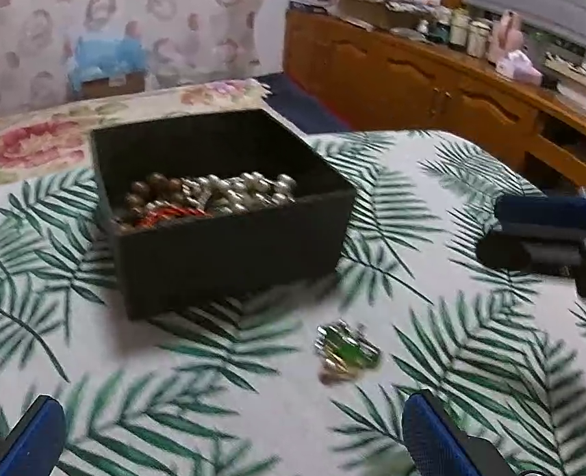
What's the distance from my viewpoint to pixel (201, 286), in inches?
8.2 in
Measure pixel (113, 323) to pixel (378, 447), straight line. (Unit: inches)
5.6 in
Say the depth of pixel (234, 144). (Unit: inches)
12.1 in
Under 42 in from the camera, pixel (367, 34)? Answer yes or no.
No
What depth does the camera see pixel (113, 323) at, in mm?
198 mm
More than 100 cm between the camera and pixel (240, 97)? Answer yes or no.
Yes
